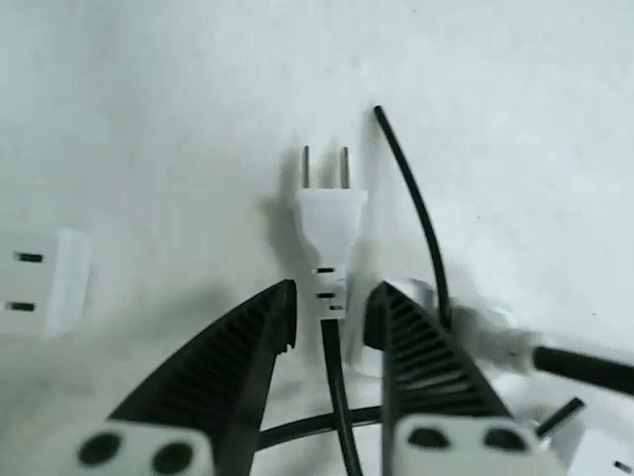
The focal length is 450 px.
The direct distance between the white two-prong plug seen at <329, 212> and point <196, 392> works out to 7 cm.
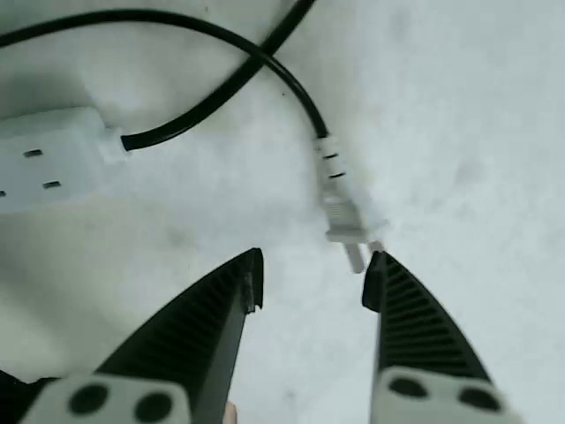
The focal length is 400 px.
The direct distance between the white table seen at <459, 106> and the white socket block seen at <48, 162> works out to 14 cm.
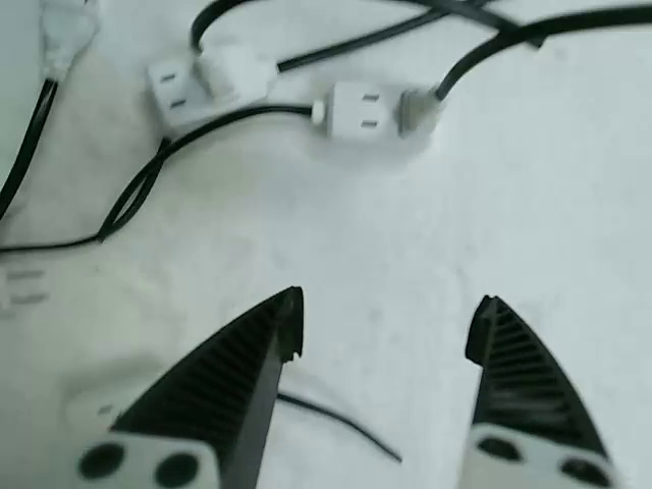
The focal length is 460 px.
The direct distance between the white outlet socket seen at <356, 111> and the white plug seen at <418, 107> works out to 3 cm.
